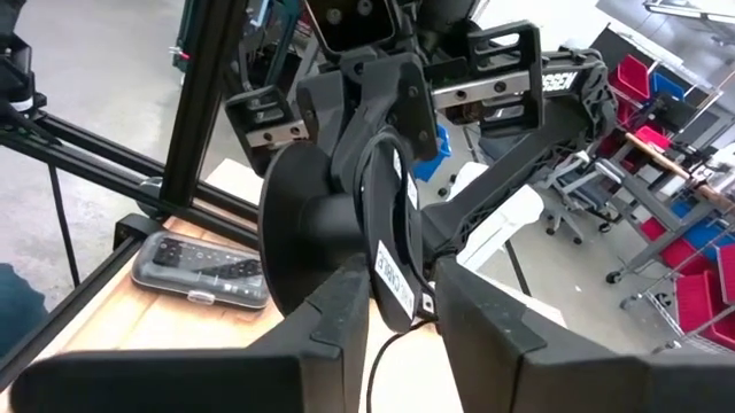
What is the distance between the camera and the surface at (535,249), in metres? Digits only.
2.928
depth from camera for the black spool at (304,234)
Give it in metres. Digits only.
0.127
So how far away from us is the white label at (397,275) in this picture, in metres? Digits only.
0.138
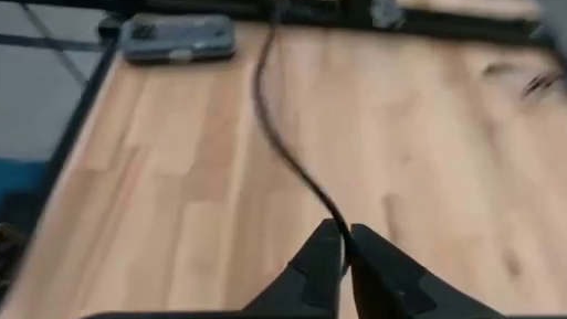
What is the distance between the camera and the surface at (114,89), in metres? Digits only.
0.496
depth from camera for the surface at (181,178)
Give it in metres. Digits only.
0.417
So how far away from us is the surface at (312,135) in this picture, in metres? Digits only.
0.468
